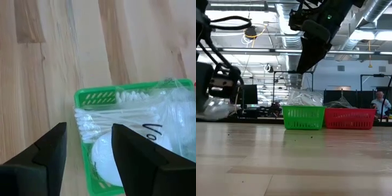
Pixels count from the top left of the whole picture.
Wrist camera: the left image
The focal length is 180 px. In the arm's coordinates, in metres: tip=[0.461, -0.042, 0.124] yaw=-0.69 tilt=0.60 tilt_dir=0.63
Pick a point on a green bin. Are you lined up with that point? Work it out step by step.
Green bin: pixel (142, 87)
Where the gripper would land, going straight down: (63, 134)
Offset right in the image ≈ 0.082 m
Offset up in the image ≈ 0.051 m
Image right, in the arm's axes = (cos(yaw), sin(yaw)) = (cos(-0.69), sin(-0.69)) = (0.771, -0.637)
Image up, in the arm's axes = (-sin(yaw), cos(yaw)) = (0.637, 0.771)
Move = offset right * image right + offset up * image up = 0.082 * (0.771, -0.637) + 0.051 * (0.637, 0.771) = (0.096, -0.013) m
New position = tip + move = (0.461, -0.042) + (0.096, -0.013) = (0.557, -0.055) m
Length of the move = sqrt(0.096^2 + (-0.013)^2) = 0.097 m
Lined up (within 0.02 m)? 0.097 >= 0.02, so no
